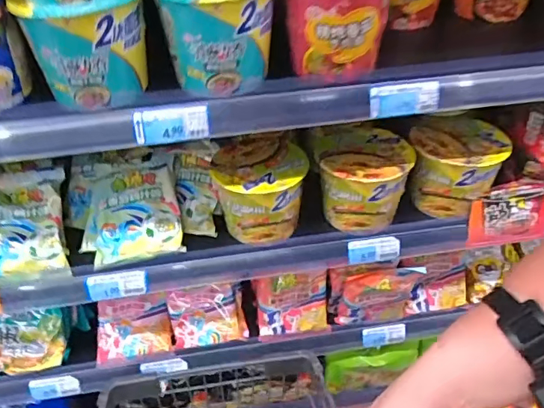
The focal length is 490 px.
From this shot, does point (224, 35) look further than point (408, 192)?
No

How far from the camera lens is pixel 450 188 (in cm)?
70.3

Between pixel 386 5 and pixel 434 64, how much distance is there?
4.06 inches

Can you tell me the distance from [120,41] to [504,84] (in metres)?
0.452

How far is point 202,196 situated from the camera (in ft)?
2.450

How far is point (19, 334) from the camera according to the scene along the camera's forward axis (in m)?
0.786

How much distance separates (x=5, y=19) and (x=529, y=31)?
69.5 cm

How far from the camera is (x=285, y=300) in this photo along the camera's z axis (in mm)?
818

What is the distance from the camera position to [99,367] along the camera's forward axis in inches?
31.77

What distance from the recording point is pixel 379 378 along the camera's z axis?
0.966 m

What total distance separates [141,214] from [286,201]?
0.214 meters

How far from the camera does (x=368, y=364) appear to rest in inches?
36.31

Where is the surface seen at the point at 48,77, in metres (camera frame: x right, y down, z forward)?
(-0.242, -0.137, 0.513)

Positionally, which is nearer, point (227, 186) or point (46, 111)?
point (46, 111)

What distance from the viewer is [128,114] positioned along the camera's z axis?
0.537m

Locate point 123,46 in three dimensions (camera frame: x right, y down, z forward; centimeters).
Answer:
(-15.5, -16.5, 49.7)

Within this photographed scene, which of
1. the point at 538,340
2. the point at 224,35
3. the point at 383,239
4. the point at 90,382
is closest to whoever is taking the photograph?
the point at 538,340

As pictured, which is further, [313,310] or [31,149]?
[313,310]

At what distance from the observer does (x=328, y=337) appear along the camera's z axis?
872 millimetres

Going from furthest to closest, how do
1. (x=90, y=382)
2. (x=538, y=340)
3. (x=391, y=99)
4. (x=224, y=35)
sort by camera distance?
(x=90, y=382)
(x=391, y=99)
(x=224, y=35)
(x=538, y=340)

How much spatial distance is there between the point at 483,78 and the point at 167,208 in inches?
17.84

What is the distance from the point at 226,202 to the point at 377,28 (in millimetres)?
307

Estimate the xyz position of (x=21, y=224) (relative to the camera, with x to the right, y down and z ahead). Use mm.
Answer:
(-358, 29, 681)
